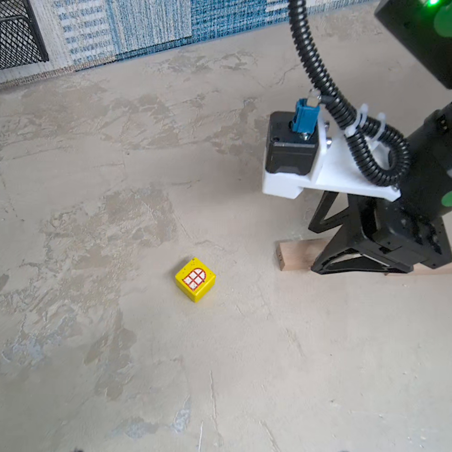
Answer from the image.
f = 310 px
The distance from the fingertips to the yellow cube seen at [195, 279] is 8 in.
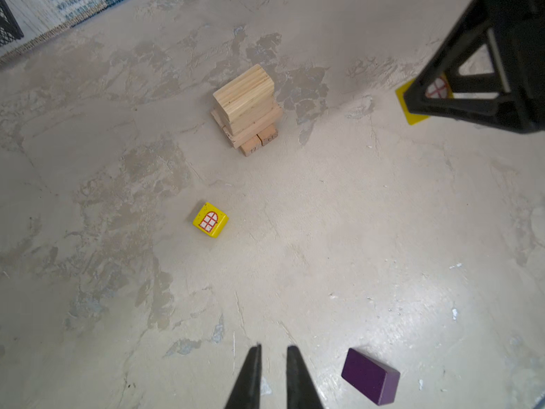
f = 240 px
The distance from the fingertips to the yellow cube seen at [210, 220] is 8 in.
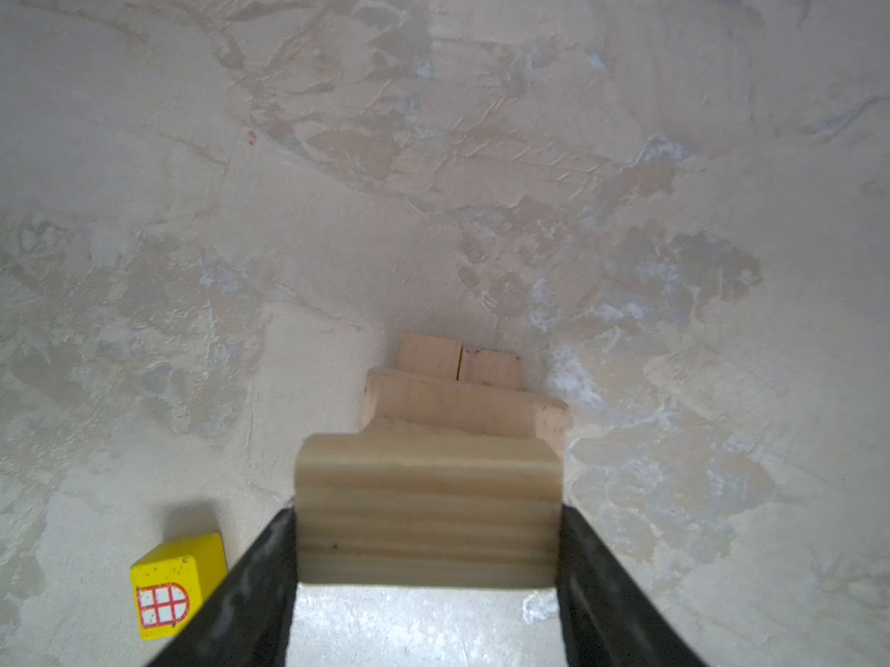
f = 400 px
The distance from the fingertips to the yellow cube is 5 in.
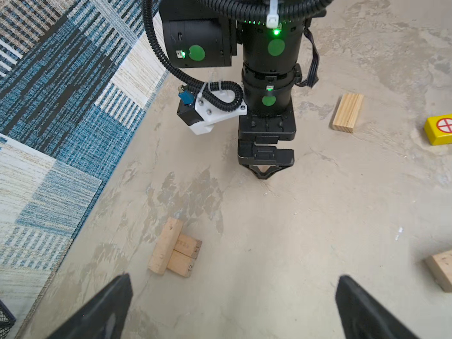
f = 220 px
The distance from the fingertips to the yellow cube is 12 in.
